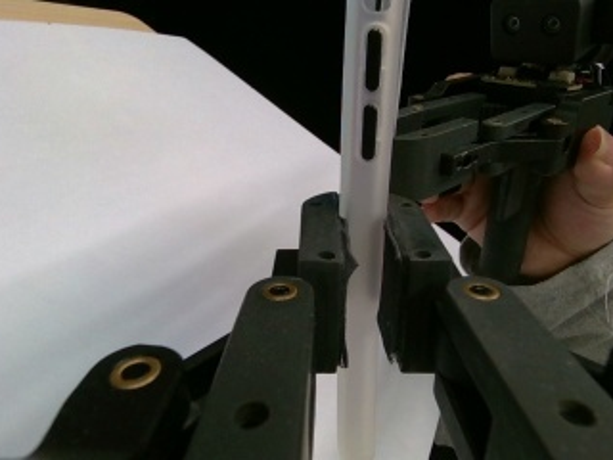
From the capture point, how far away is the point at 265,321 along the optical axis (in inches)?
2.59

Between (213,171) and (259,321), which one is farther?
(213,171)

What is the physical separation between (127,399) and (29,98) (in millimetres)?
359

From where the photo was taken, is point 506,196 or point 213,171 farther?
point 213,171

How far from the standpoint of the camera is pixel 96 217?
0.278 meters

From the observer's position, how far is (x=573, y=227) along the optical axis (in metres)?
0.213

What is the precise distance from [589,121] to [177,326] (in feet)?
0.773

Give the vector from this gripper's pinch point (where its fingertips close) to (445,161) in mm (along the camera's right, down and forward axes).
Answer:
(34, -27, 38)

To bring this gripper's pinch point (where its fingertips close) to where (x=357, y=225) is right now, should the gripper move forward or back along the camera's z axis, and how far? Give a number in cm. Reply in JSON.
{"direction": "back", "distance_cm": 1.8}

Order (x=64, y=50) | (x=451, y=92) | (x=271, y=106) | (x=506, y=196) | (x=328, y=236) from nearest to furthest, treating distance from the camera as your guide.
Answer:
1. (x=328, y=236)
2. (x=506, y=196)
3. (x=451, y=92)
4. (x=64, y=50)
5. (x=271, y=106)

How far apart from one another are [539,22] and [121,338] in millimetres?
257

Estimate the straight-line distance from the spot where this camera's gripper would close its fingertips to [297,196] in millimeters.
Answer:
309

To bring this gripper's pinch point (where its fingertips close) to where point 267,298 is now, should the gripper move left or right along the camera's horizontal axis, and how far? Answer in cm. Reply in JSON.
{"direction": "left", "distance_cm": 2.3}

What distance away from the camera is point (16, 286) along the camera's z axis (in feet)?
0.723

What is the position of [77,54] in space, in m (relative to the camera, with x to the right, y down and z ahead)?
(-0.221, -0.170, 0.413)

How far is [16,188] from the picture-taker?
0.871 feet

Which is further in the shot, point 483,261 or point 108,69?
point 108,69

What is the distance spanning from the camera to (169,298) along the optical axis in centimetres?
25.9

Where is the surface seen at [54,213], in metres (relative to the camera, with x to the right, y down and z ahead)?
(-0.155, -0.010, 0.265)

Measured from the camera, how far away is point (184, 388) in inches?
2.42

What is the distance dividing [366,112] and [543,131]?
0.383 feet

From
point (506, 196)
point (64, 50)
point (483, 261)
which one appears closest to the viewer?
point (506, 196)

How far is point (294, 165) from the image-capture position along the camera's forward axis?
460 mm

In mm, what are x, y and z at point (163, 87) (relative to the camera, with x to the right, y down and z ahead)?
(-150, -151, 448)

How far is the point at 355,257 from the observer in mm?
95

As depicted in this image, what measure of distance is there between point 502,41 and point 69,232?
0.868 feet

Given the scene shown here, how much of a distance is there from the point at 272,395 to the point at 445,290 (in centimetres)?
3.8
